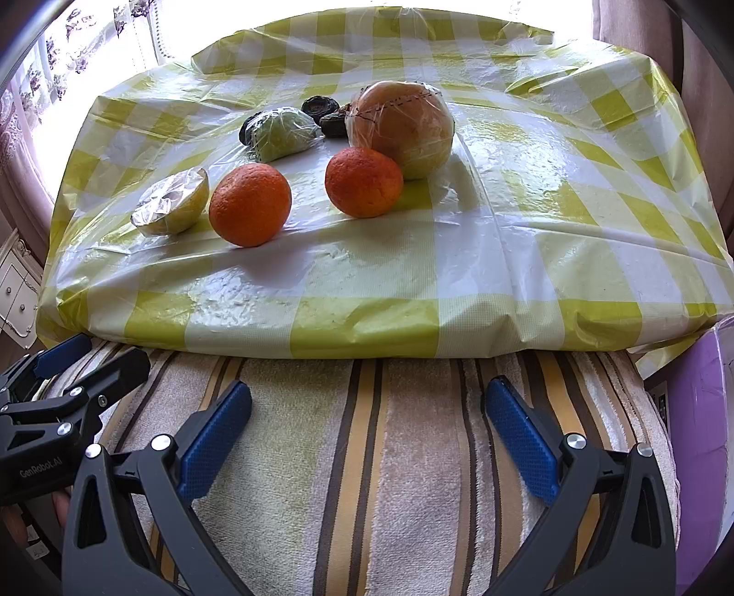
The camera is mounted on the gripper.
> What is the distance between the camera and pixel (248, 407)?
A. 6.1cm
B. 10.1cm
B.
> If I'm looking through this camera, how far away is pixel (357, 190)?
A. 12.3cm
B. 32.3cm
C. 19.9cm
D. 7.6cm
A.
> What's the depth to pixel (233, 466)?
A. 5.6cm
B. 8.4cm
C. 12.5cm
B.
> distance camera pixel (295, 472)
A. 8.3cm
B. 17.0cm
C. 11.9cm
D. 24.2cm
A.
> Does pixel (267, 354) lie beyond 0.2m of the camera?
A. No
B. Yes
A.
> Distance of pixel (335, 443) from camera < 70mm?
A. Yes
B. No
B.
